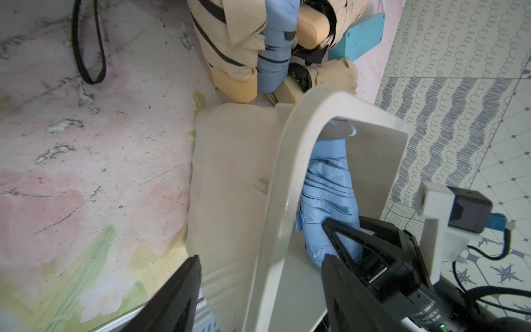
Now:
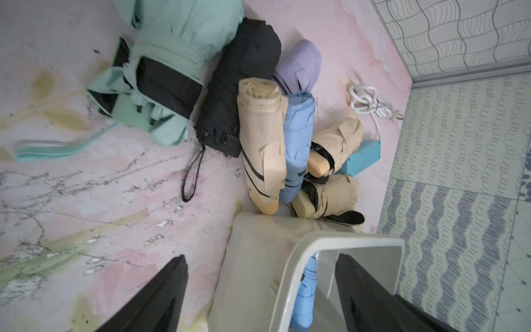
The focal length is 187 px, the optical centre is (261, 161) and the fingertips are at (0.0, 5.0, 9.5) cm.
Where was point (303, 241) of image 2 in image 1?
[308, 97]
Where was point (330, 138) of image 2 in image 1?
out of view
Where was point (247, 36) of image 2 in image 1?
out of view
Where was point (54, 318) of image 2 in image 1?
out of view
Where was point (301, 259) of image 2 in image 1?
[309, 128]
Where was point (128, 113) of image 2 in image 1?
out of view
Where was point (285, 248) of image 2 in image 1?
[275, 127]
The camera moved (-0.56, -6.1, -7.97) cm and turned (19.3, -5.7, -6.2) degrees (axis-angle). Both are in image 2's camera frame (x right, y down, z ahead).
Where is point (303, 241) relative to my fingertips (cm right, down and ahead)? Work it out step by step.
In image 1: (308, 97)
Lens distortion: small, but non-square pixels can throw off triangulation
Depth by eye ≈ 16.2 cm
Right of the camera ≈ 3.6 cm
Down from the camera ≈ 6.5 cm
From the fingertips = (right, down, depth) - fingertips = (3.6, 6.5, 16.2) - (0.0, 5.0, 9.5) = (3.6, 1.5, 6.7) cm
Between the fingers? no
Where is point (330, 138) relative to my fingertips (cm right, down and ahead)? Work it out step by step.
In image 1: out of view, so can't triangulate
Depth by eye ≈ 32.1 cm
Right of the camera ≈ 11.9 cm
Down from the camera ≈ -3.7 cm
From the fingertips = (right, down, depth) - fingertips = (11.9, -3.7, 32.1) - (0.0, 5.0, 9.5) = (11.9, -8.7, 22.6) cm
Between the fingers? no
